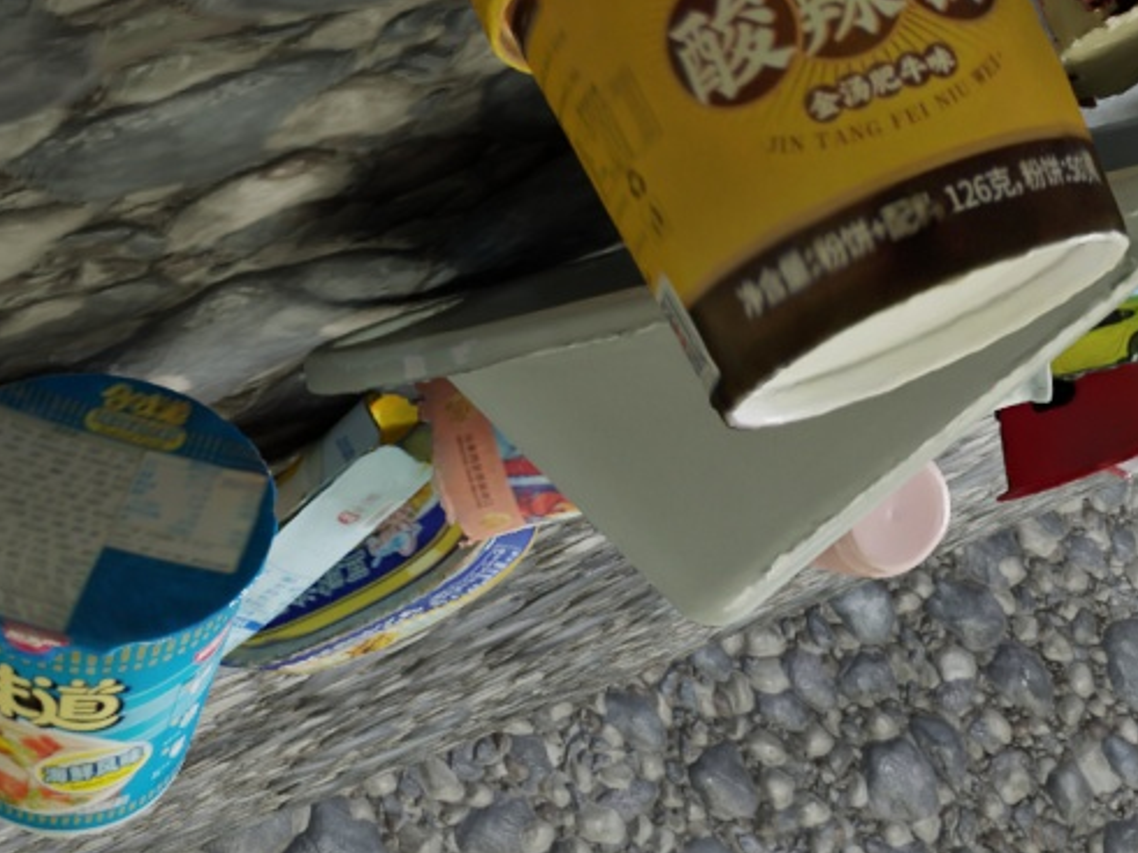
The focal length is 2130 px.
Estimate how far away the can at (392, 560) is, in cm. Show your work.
Endpoints: (406, 399), (257, 670)
Actual span ≈ 12.3 cm
Apparent span = √((406 − 257)² + (670 − 399)²) = 309 px
Depth = focal length × actual span / apparent span = 2130 × 12.3 / 309 = 84.8 cm
